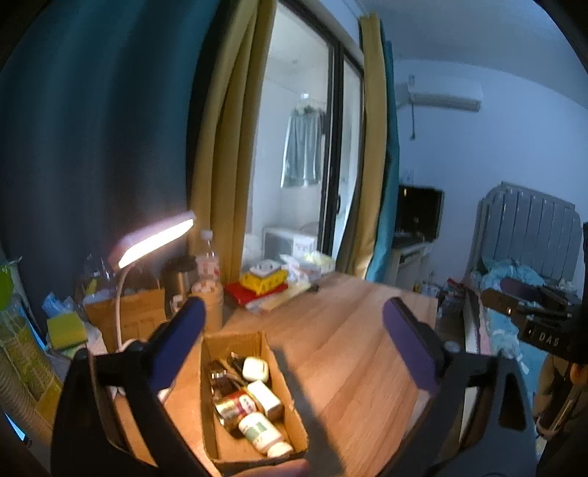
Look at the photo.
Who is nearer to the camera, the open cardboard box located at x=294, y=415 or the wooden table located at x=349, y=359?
The open cardboard box is in front.
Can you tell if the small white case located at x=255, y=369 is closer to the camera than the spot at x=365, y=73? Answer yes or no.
Yes.
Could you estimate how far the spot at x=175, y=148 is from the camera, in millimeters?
The depth is 436 millimeters.
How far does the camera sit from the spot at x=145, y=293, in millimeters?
I'd say 316 millimeters.
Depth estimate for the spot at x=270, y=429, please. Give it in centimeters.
Around 21.6 centimeters.
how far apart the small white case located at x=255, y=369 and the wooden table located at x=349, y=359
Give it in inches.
It's about 8.2 inches.
